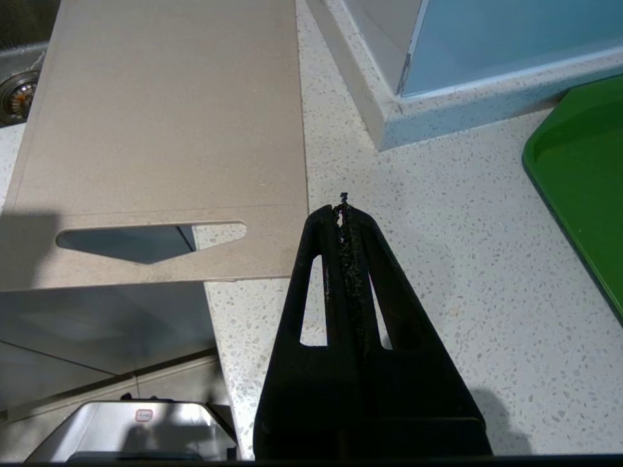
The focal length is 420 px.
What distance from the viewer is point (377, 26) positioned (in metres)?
0.33

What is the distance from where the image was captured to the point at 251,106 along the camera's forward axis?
387 mm

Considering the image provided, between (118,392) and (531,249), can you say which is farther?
(118,392)

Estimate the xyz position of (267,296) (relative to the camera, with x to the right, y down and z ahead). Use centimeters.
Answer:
(-3.4, 4.8, 31.5)

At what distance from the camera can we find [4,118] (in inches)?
25.61

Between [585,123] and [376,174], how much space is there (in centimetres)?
19.7

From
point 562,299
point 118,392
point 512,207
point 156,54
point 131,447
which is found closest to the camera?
point 562,299

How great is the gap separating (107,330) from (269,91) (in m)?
0.47

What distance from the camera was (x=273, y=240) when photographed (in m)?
0.33

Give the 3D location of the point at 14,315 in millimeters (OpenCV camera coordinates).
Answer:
(-368, 102, 502)

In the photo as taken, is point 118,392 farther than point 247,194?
Yes

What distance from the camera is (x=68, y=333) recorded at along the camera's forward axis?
60.8 centimetres

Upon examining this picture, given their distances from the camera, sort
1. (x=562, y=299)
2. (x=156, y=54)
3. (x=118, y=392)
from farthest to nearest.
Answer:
(x=118, y=392)
(x=156, y=54)
(x=562, y=299)

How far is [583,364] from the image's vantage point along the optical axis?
30.4cm

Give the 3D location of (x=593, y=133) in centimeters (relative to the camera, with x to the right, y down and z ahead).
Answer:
(26.0, -9.3, 39.1)

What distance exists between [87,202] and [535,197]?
1.247ft

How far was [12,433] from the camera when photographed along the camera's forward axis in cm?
101.0

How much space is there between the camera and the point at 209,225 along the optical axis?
1.119ft

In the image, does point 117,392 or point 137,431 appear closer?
point 137,431

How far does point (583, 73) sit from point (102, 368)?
0.94 metres

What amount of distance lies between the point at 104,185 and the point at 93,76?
12.6 centimetres

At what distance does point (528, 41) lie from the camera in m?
0.33

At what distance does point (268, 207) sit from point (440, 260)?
5.72 inches
